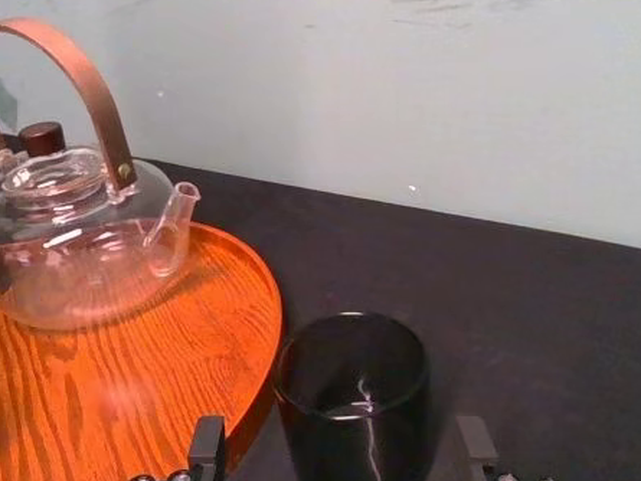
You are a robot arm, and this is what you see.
What depth would a depth sensor at the camera report for point [599, 468]?
A) 113 millimetres
B) 519 millimetres
C) 1112 millimetres
D) 242 millimetres
D) 242 millimetres
Looking at this photo, what's the depth of point [166, 43]?
A) 411 millimetres
B) 813 millimetres
C) 578 millimetres
D) 292 millimetres
C) 578 millimetres
Let me know how far beyond point [398, 298] point [254, 82] sits along the viewing direction.
A) 164 millimetres
B) 325 millimetres
A) 164 millimetres
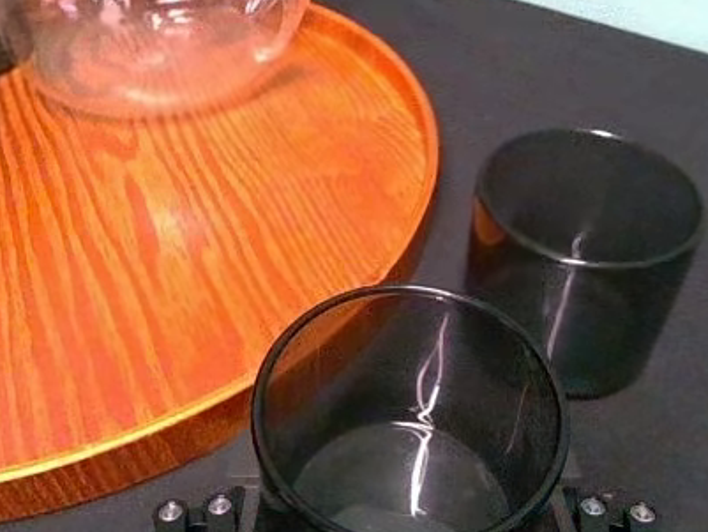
What depth would a depth sensor at the camera report for point [532, 248]?
A) 188 millimetres
B) 323 millimetres
C) 109 millimetres
A) 188 millimetres
Looking at this photo, what's the depth of point [262, 140]?
A) 498 millimetres
B) 209 millimetres
C) 322 millimetres
C) 322 millimetres
Let me know how far beyond point [426, 200] point [182, 133] sits along the viewing direction.
A) 107 millimetres
B) 58 millimetres
C) 195 millimetres
B) 58 millimetres
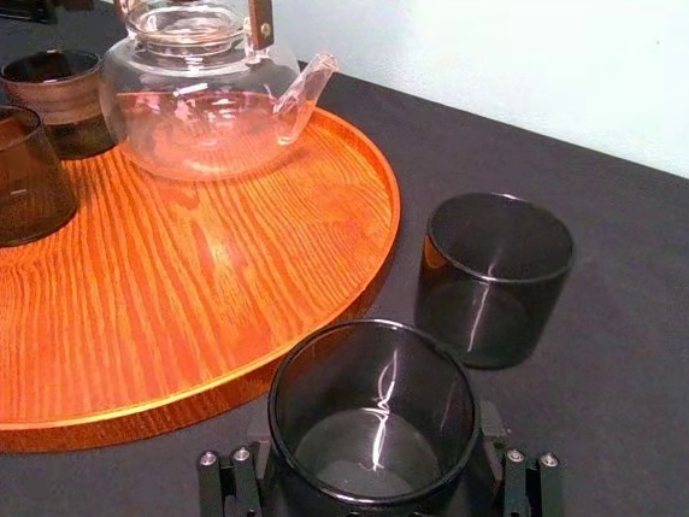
What depth would a depth sensor at the camera report for point [193, 283]?
A) 267 millimetres
B) 432 millimetres
A) 267 millimetres
Looking at this photo, what's the depth of point [445, 340]?
A) 775 millimetres
B) 420 millimetres
C) 123 millimetres
D) 227 millimetres
D) 227 millimetres
Let me know how far beyond point [352, 362] point [10, 148] sits along the viewing direction.
A) 161 millimetres
B) 79 millimetres
C) 39 millimetres
B) 79 millimetres
